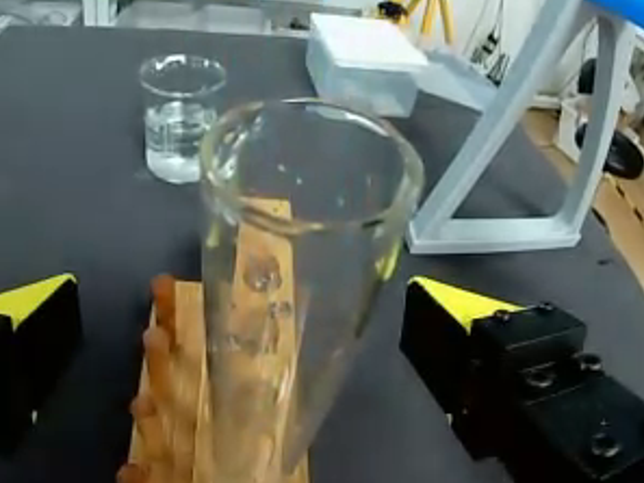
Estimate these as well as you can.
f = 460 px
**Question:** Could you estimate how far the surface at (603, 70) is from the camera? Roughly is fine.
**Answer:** 255 mm.

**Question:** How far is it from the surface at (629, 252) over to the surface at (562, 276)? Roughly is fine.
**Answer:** 1710 mm.

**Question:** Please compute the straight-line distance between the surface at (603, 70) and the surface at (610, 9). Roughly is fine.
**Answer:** 75 mm.

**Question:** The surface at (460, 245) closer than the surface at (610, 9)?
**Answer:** No.

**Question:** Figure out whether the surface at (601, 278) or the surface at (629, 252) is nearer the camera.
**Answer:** The surface at (601, 278).

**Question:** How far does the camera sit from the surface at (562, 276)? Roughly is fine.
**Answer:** 336 mm.

